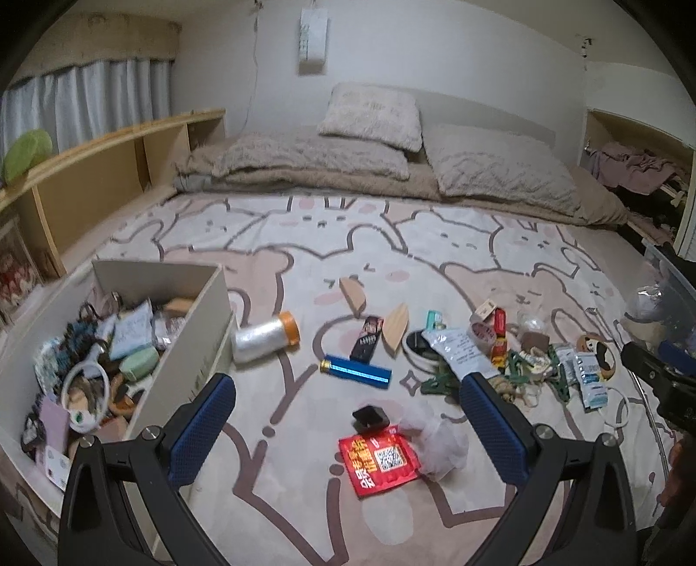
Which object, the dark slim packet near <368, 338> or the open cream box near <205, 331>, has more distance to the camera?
dark slim packet
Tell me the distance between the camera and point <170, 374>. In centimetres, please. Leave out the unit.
17.9
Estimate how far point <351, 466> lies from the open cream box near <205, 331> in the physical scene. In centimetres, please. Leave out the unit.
19.6
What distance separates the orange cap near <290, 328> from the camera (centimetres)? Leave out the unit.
32.5
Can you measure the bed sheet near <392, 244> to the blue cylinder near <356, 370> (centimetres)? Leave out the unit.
33.3
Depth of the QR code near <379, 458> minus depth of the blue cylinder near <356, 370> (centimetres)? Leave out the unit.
-8.1
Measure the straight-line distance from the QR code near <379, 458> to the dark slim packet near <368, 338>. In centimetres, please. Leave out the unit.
15.8
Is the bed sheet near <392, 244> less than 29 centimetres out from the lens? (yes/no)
no
